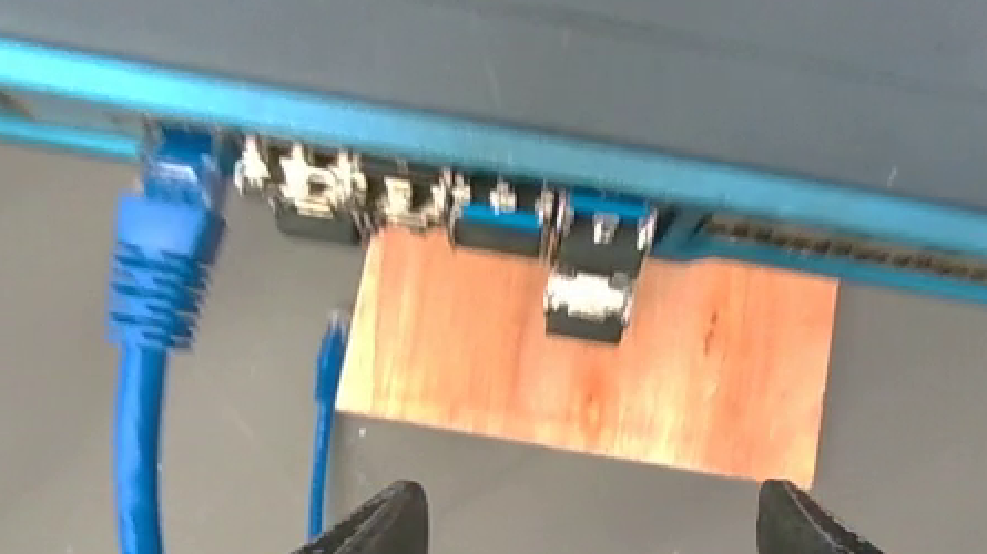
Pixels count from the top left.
1. The port located at (180, 154) within 20 cm of the fingers' ends?
Yes.
2. Is the blue plug located at (171, 209) to the gripper's left or to its right?
Left.
3. if the hand moves 1 cm straight ahead, does it still fall short of the blue plug located at (171, 209)
Yes.
